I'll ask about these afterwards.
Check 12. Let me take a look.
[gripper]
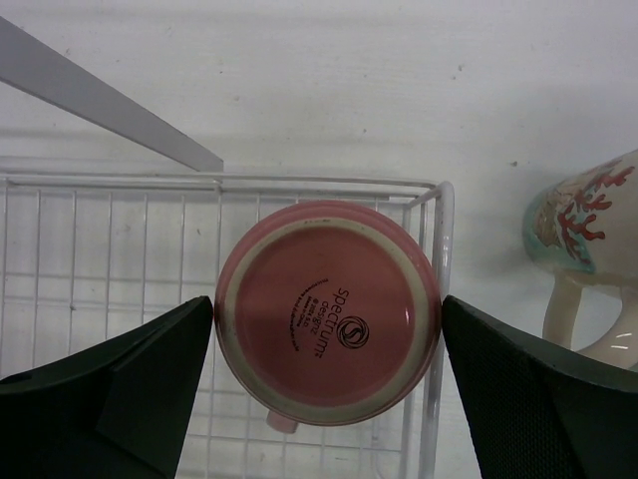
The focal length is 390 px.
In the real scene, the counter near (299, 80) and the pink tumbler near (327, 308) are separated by 22 cm, point to point.
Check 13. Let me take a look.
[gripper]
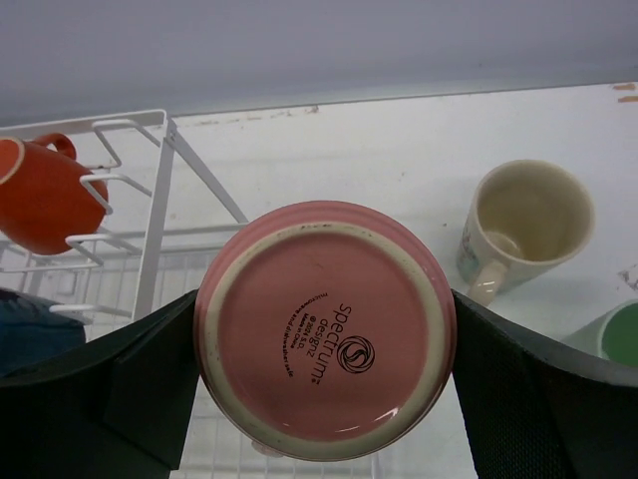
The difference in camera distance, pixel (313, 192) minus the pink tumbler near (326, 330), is 38 cm.
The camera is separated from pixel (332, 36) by 48 cm.
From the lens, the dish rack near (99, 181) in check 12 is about 31 cm away.
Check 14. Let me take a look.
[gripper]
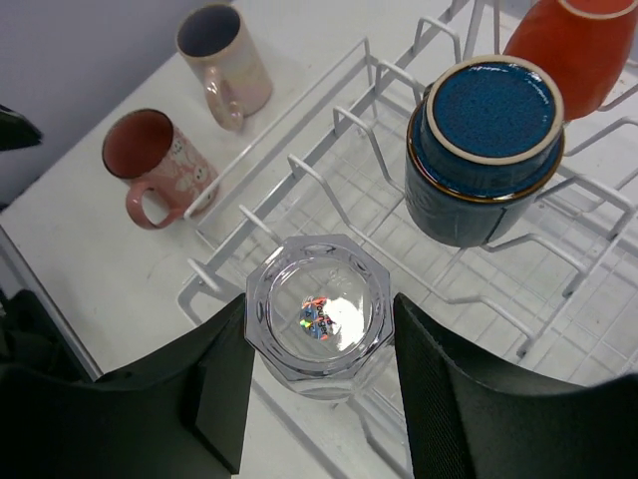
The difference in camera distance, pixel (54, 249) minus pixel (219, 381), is 44 cm.
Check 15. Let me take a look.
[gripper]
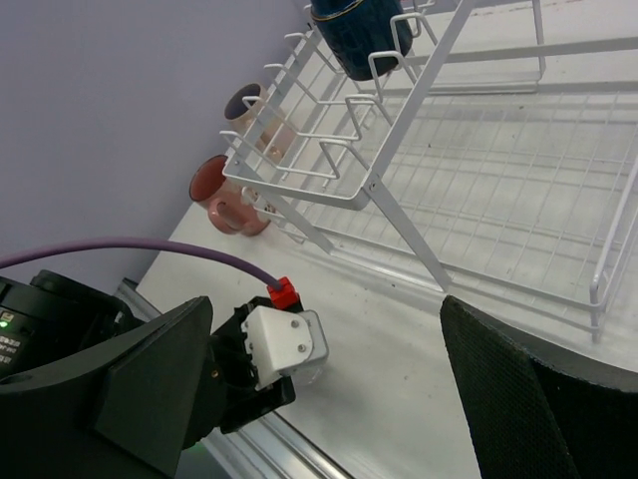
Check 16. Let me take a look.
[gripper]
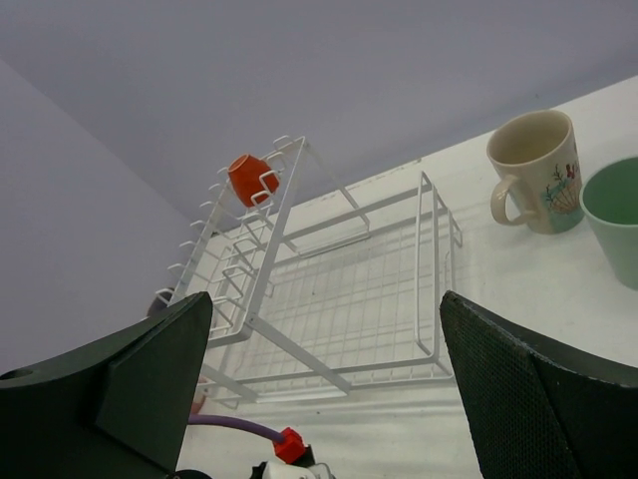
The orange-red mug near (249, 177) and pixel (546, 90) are 53 cm apart.
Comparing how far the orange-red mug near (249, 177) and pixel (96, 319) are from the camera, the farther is pixel (96, 319).
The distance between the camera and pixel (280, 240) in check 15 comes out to 63 cm.
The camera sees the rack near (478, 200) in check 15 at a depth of 48 cm.
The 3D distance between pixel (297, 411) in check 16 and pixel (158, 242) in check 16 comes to 67 cm.
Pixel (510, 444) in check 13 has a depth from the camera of 9 cm.
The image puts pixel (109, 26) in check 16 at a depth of 72 cm.
